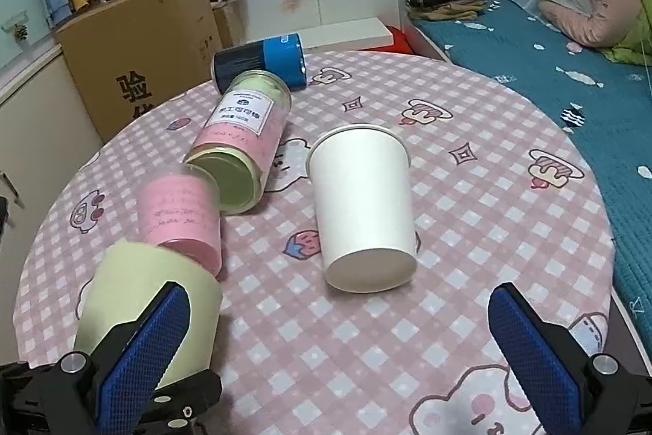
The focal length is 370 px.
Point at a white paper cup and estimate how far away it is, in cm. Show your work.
Position in the image: (358, 166)
Edges: (353, 124), (374, 291)
Size in the image = sqrt((374 - 353)^2 + (291 - 124)^2) = 168 px
Physical size: about 10.6 cm
Distance from the camera = focal length * physical size / size in the image = 370 * 10.6 / 168 = 23.3 cm
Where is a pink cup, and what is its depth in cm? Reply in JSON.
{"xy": [180, 199], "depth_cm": 23.6}
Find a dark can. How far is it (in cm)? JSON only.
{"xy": [278, 54], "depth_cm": 41.7}
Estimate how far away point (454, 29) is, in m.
1.317
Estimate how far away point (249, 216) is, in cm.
29.4
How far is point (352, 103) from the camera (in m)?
0.408
